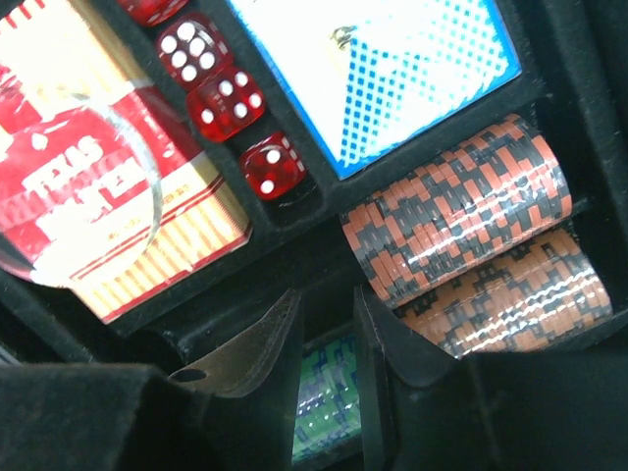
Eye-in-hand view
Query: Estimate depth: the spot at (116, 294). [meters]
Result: around 0.154 meters
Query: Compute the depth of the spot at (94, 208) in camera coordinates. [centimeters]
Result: around 13.7 centimeters
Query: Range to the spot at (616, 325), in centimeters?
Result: around 15.5 centimeters
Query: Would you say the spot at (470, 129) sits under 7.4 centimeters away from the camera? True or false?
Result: false
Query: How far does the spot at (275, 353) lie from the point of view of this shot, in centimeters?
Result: around 9.1 centimeters
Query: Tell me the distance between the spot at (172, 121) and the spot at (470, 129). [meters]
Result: around 0.095 meters
